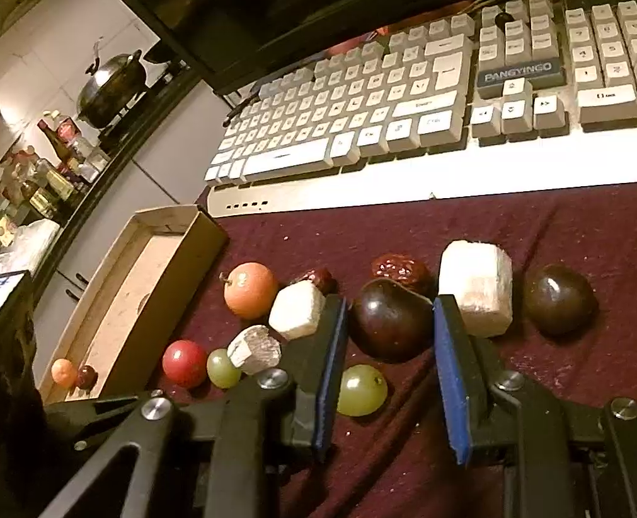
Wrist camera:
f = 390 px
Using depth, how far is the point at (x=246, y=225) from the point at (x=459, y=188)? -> about 18.2 centimeters
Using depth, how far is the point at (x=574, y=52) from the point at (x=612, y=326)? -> about 14.8 centimeters
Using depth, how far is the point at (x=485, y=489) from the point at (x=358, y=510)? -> about 5.1 centimeters
